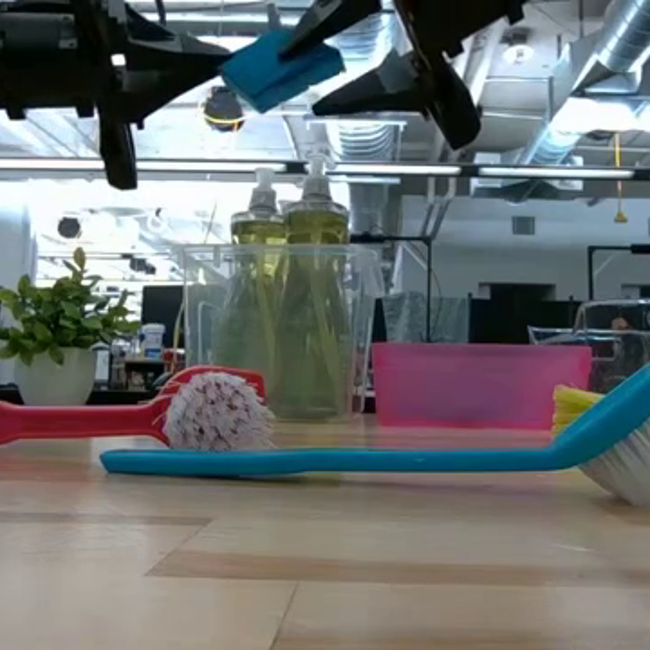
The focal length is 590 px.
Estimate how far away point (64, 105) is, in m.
0.391
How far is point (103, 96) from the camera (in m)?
0.395
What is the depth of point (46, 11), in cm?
38.2
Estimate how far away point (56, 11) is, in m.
0.383
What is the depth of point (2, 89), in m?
0.366
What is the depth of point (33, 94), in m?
0.374
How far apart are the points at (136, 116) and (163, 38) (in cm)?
5.5
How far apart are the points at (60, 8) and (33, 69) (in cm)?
5.1
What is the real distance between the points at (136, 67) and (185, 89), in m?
0.039
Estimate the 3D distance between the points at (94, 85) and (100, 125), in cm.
3.4
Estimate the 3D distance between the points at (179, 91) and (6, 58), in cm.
10.3
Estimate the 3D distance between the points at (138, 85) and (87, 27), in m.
0.046
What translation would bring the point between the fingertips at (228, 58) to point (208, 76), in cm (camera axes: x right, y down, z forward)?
-1.3, 1.5, -0.5
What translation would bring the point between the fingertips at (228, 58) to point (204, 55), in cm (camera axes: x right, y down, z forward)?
-1.1, 0.6, -1.9
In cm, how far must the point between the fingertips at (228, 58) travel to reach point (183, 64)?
3.8
